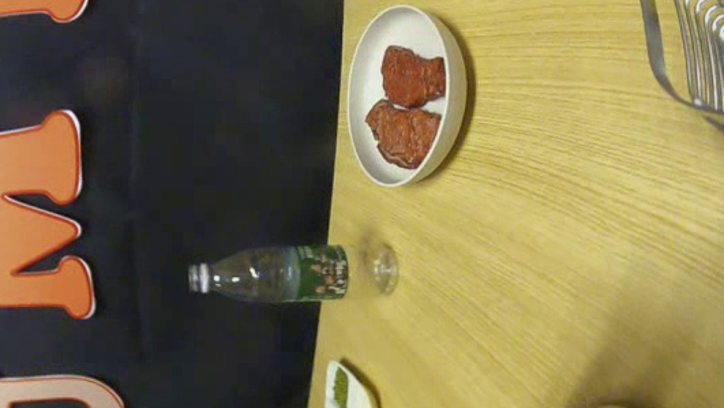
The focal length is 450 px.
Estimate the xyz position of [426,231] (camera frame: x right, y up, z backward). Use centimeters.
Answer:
(6.7, -3.0, -45.4)

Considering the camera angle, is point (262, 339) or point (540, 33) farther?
point (262, 339)

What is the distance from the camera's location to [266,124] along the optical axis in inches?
26.64

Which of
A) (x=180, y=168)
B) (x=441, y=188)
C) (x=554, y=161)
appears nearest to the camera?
(x=554, y=161)

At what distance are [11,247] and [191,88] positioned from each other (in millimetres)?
406

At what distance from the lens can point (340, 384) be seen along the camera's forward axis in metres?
0.631

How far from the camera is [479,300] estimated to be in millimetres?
370

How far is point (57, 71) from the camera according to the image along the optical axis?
20.23 inches

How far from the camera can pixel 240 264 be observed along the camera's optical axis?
0.423m

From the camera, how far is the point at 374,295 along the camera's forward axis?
1.823ft

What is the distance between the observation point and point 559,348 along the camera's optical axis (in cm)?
27.7

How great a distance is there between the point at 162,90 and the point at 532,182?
0.525m

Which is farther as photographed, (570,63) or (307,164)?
(307,164)

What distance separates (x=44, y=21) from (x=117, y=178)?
320 mm

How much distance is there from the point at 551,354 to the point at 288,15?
62.1 cm

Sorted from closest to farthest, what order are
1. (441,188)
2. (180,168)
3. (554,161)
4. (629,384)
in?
1. (629,384)
2. (554,161)
3. (441,188)
4. (180,168)

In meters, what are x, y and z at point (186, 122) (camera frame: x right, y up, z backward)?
(-0.255, 0.150, -0.620)

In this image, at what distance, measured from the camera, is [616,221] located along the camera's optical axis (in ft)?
0.796

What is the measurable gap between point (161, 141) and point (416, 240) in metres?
0.412

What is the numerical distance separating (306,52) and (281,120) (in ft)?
0.439

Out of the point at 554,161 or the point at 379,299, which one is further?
the point at 379,299

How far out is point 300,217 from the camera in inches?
29.54

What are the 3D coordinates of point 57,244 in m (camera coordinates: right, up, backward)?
(-0.471, -0.052, -0.569)
